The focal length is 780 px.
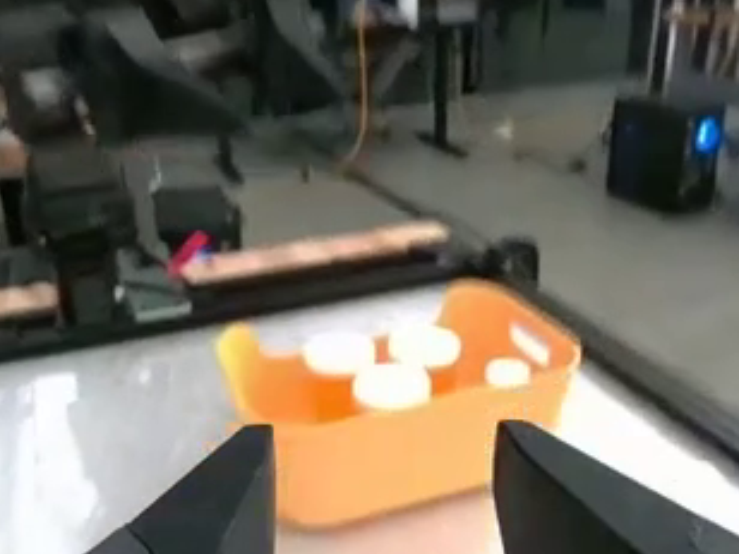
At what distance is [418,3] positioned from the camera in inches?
173.44

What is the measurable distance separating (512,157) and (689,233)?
1422 mm

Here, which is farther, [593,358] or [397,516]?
[593,358]

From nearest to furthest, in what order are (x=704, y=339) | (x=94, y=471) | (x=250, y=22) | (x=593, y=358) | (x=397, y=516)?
(x=250, y=22), (x=397, y=516), (x=94, y=471), (x=593, y=358), (x=704, y=339)

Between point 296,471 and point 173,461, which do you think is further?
point 173,461

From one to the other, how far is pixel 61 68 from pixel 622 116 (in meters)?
3.595

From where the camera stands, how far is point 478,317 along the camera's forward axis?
0.549m

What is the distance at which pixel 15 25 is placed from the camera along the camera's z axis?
12.62 inches

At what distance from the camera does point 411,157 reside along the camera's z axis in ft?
15.396

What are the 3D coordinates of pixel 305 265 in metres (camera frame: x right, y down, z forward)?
(-0.066, -0.011, 0.799)

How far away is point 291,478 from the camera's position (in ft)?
1.350

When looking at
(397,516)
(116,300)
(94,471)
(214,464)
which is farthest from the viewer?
(116,300)

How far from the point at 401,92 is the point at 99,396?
431.6 centimetres

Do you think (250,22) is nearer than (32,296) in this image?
Yes

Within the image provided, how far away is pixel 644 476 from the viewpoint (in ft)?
1.563

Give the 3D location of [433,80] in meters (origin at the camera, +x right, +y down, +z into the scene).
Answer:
(0.363, -1.148, 4.712)

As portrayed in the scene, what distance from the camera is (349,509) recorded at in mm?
428

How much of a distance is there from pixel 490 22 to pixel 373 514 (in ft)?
15.728

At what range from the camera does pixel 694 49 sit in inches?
145.33

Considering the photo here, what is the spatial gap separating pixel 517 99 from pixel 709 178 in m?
1.804

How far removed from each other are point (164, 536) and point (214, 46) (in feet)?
1.142

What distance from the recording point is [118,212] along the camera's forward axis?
2.084 ft

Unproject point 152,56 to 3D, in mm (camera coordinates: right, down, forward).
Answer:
(-93, -93, 334)
